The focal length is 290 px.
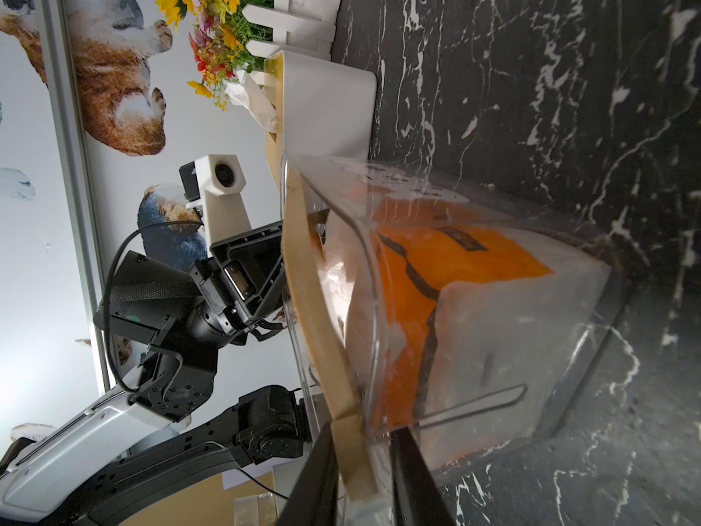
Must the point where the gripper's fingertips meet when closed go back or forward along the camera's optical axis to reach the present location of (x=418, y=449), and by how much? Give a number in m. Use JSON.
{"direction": "back", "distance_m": 0.018}

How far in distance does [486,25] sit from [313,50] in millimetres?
343

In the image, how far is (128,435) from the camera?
0.354m

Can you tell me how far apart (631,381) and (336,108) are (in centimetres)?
29.3

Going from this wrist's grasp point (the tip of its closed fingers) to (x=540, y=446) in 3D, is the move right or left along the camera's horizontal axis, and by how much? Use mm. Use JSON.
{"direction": "right", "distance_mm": 92}

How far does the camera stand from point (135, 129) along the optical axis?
0.588 meters

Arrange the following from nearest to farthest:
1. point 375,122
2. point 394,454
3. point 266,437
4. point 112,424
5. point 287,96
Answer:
point 394,454, point 287,96, point 375,122, point 112,424, point 266,437

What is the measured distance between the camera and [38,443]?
34.6 cm

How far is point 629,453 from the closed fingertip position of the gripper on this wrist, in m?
0.107

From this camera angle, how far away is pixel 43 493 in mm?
344

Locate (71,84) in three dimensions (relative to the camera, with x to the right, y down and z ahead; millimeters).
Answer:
(-478, -286, 537)

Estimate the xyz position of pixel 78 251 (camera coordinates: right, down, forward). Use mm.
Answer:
(-504, -19, 577)

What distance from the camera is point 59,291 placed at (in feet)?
1.949

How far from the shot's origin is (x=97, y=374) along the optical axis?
24.74 inches

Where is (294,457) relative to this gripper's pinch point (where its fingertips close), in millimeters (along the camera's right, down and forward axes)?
(-86, 212, 335)

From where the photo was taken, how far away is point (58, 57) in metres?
0.524

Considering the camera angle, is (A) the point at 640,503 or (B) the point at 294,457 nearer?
(A) the point at 640,503

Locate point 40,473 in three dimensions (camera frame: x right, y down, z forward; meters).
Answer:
(-0.337, 0.214, 0.336)

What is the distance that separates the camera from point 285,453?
1.378 ft

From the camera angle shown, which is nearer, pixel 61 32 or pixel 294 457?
pixel 294 457

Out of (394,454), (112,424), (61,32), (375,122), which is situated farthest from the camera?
(61,32)

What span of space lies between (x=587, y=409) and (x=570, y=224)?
7.6 cm

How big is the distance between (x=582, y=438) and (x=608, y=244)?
81 millimetres

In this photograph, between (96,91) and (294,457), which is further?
(96,91)

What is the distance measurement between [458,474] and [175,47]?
0.766 meters

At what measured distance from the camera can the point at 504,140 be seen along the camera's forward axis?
158 millimetres

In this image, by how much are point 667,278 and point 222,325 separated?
11.82 inches
